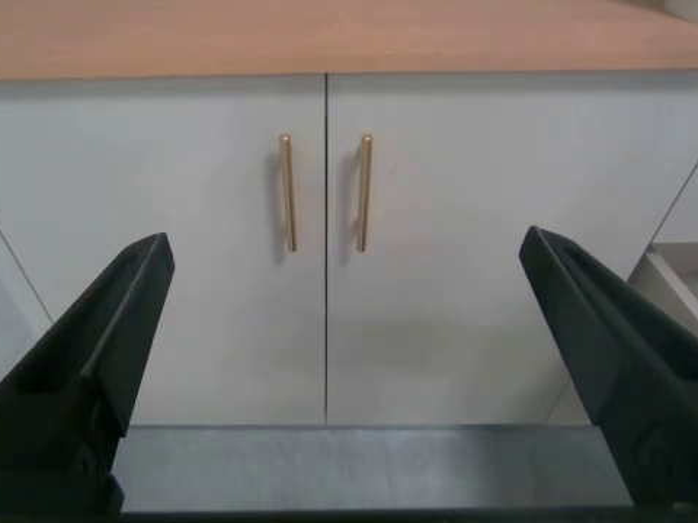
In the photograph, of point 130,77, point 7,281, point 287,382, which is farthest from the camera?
point 287,382

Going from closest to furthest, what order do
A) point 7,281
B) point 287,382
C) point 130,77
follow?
1. point 130,77
2. point 7,281
3. point 287,382

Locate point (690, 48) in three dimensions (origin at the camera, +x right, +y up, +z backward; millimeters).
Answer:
(326, 204, -474)

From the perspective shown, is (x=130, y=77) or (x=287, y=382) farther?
(x=287, y=382)

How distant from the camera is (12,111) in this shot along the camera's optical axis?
0.444 metres

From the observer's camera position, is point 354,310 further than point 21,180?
Yes

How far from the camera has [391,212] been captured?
0.570 metres

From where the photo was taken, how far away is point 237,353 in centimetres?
74.3

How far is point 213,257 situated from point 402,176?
0.258 meters

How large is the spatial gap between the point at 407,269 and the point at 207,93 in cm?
33.4

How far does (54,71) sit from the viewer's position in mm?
420

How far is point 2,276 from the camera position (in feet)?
1.929

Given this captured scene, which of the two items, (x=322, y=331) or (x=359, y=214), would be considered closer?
(x=359, y=214)

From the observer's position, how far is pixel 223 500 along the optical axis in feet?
2.990

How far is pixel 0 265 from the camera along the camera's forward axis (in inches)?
22.63

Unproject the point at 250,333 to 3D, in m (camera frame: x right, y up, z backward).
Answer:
(-0.149, -0.109, -0.711)

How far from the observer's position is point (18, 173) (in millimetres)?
491

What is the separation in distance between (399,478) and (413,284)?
51.4 centimetres

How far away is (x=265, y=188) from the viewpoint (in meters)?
0.533

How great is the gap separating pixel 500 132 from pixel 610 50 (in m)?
0.119

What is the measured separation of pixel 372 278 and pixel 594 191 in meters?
0.284

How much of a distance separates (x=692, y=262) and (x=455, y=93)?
0.449 meters

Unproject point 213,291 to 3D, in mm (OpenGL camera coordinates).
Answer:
(-187, -41, -641)
